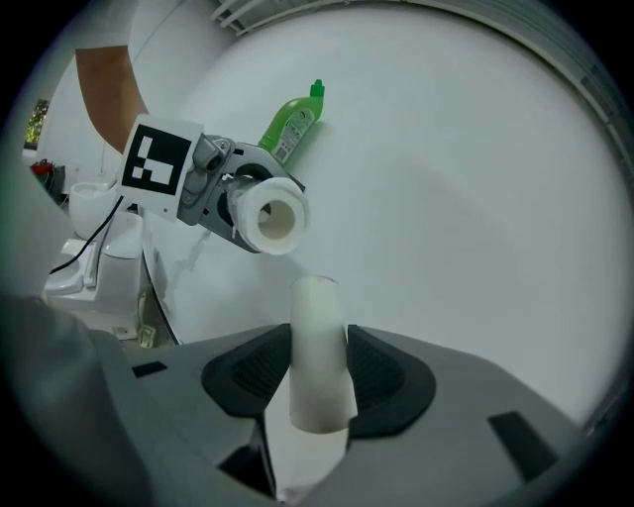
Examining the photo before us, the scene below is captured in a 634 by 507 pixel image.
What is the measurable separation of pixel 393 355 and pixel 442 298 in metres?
0.227

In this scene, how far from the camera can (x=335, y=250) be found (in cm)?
28.2

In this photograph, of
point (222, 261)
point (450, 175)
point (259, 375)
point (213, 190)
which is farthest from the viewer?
point (222, 261)

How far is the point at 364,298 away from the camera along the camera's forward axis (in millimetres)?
258

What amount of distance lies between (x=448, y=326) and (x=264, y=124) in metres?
0.668

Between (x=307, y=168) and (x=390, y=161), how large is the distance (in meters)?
0.174

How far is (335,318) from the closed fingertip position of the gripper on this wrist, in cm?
2.0

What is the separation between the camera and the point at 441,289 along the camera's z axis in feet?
0.678

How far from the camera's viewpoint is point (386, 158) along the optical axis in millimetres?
247

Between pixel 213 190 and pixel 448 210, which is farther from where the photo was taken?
pixel 448 210

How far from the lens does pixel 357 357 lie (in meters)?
0.089

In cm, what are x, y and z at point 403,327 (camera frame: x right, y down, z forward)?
(15.1, 13.5, 22.7)

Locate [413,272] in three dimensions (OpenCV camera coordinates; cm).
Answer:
(16.1, 3.7, 22.8)

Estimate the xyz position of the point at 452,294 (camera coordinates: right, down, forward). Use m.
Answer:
(0.226, 0.074, 0.198)

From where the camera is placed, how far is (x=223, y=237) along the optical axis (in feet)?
0.565

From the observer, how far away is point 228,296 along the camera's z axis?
38.6 cm

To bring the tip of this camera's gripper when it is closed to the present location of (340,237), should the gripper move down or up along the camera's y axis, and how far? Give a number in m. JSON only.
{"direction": "up", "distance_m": 0.079}

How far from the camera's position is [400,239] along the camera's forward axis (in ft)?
0.785

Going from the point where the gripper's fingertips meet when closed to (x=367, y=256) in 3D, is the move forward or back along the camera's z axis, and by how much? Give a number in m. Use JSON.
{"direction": "forward", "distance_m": 0.154}

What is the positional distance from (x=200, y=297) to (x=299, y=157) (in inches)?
22.27

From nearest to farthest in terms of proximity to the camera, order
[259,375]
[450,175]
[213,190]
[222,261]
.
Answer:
[259,375], [213,190], [450,175], [222,261]

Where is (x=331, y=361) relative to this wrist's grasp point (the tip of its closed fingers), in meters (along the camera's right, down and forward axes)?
(0.016, 0.029, -0.011)

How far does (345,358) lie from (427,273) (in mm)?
207

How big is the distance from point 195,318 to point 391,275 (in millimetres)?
706

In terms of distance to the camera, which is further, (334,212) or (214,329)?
(214,329)

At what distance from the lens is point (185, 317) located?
1.688 ft

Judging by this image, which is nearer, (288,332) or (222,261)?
(288,332)
